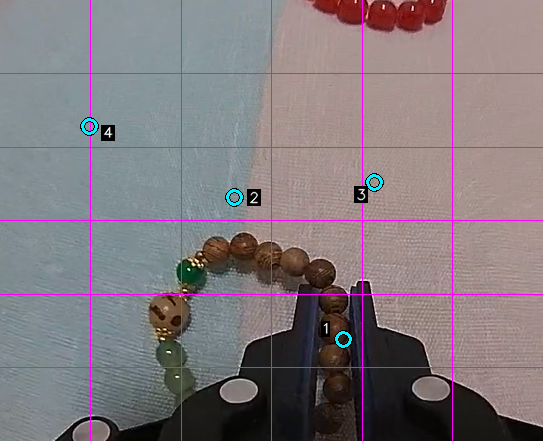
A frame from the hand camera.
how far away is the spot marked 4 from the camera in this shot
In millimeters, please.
170 mm
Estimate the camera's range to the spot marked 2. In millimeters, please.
155 mm
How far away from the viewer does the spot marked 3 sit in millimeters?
156 mm
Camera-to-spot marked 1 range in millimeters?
123 mm
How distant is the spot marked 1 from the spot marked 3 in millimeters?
58 mm
